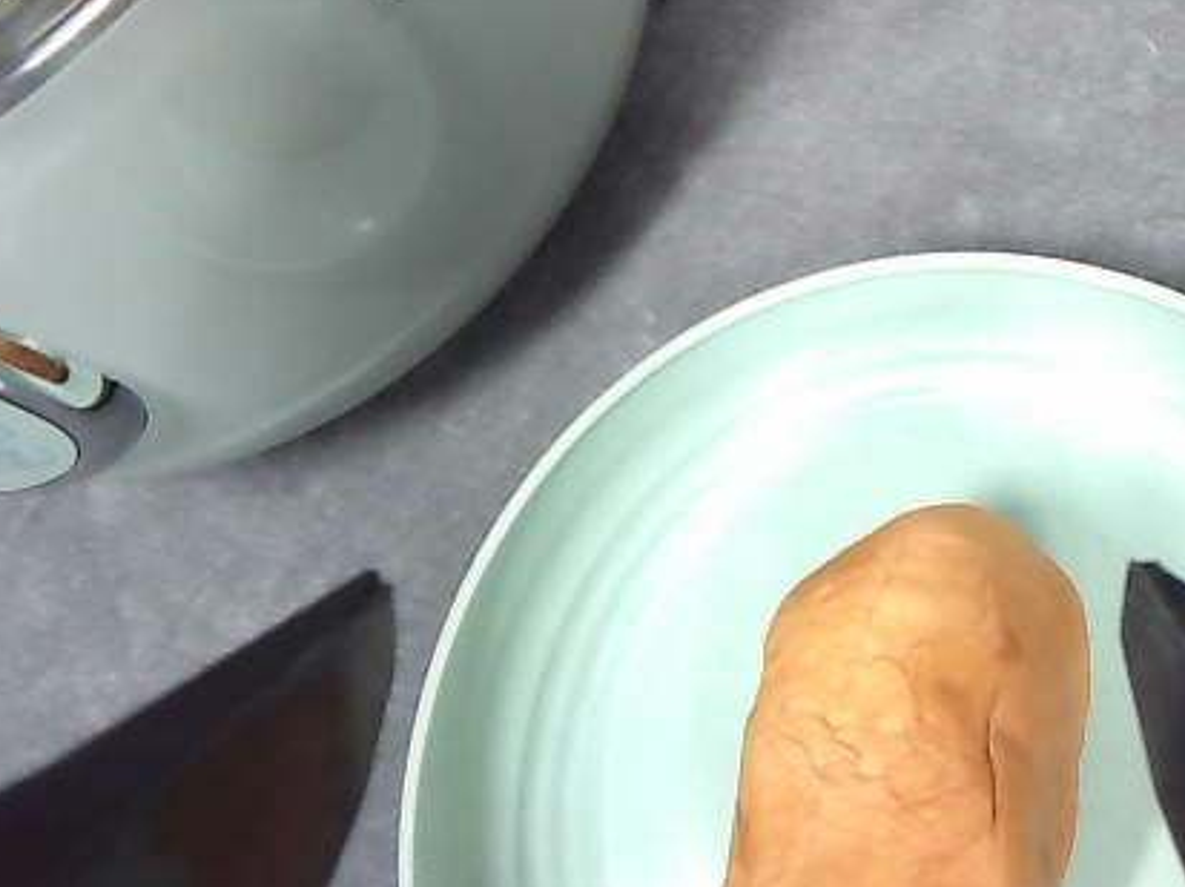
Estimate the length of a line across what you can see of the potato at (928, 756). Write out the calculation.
Actual size: about 5.4 cm
Endpoints: (747, 737), (1077, 773)
Apparent size = sqrt((1077 - 747)^2 + (773 - 737)^2) = 332 px
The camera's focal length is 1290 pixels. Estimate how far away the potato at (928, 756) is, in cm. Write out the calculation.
Depth = focal length * actual size / apparent size = 1290 * 5.4 / 332 = 21.0 cm
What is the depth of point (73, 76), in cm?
20.0
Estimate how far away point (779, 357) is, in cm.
27.2
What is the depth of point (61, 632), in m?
0.319
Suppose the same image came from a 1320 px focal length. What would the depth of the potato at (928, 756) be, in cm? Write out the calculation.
Depth = focal length * actual size / apparent size = 1320 * 5.4 / 332 = 21.5 cm
